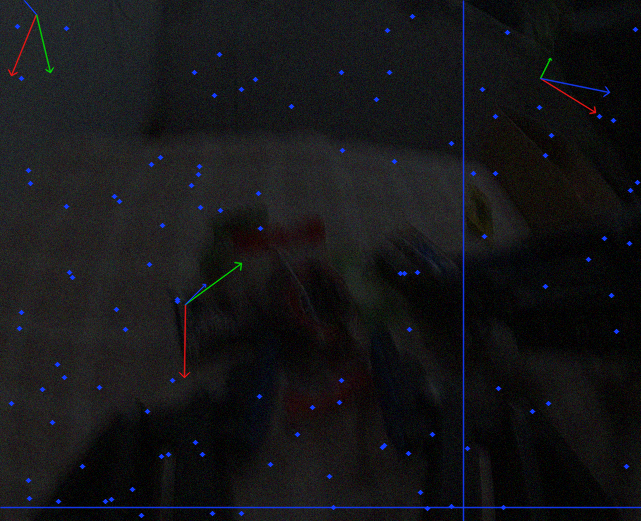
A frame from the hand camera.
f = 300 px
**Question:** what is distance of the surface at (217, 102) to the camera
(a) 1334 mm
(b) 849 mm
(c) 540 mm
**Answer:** c

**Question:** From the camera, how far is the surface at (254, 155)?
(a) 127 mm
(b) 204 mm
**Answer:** b

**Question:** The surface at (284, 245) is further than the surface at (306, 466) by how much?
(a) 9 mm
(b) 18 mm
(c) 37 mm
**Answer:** c

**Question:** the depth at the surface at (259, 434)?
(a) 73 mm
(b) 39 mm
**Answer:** a

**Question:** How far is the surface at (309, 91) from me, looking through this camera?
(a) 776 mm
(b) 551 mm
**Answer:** b

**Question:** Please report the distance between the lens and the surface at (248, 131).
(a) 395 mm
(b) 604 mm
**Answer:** b

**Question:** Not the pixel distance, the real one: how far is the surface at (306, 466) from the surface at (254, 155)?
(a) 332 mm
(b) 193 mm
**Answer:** b

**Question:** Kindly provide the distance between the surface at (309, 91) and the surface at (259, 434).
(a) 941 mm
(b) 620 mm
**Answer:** b

